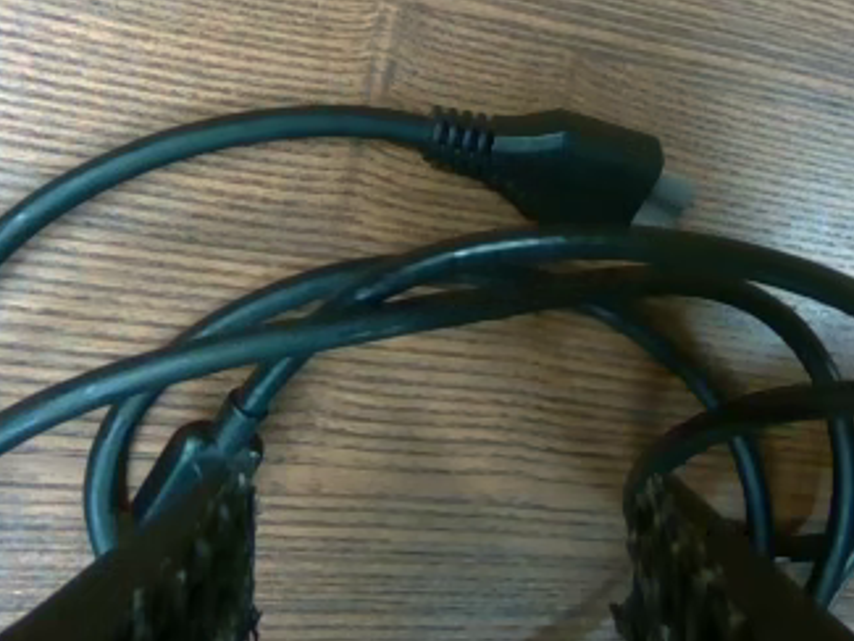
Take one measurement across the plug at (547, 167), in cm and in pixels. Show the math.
Actual span ~ 4.1 cm
Endpoints: (442, 165), (663, 170)
Apparent span = sqrt((663 - 442)**2 + (170 - 165)**2) = 221 px
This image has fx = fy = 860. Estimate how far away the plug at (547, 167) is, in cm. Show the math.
Distance from the camera = focal length * actual span / apparent span = 860 * 4.1 / 221 = 16.0 cm
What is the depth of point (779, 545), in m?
0.191
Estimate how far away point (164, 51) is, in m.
0.145
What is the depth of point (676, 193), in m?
0.177
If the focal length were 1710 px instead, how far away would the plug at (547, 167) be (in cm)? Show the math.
Distance from the camera = focal length * actual span / apparent span = 1710 * 4.1 / 221 = 31.7 cm
